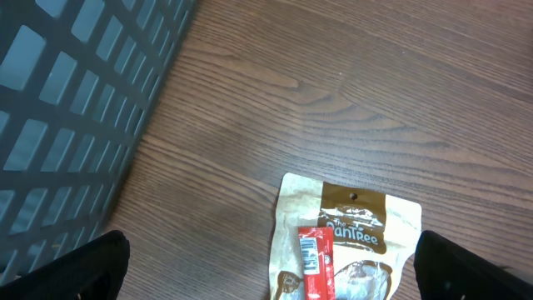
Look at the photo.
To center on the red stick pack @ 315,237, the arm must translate right.
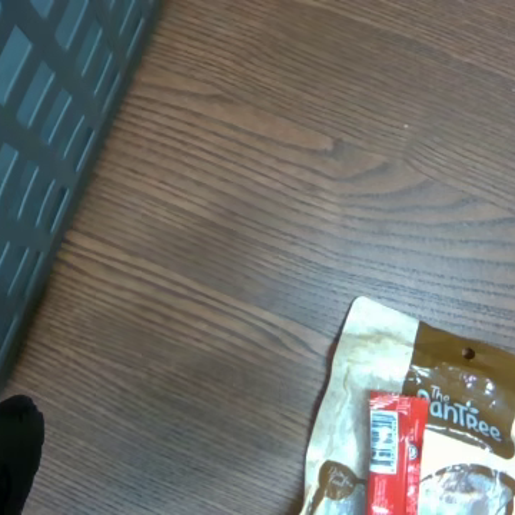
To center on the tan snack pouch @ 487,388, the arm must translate right.
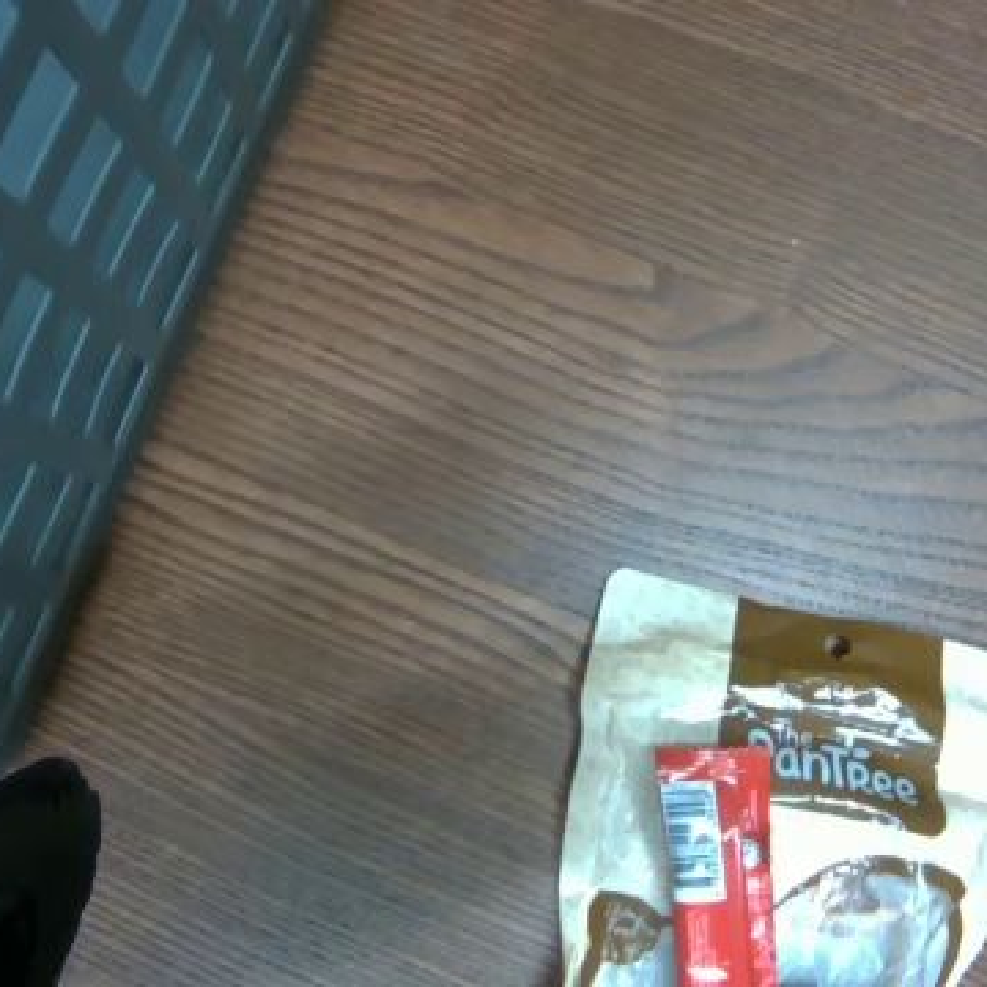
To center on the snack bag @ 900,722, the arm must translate right.
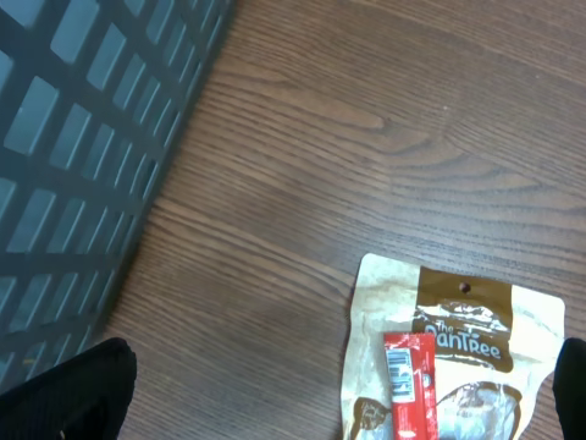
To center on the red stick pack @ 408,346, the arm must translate right.
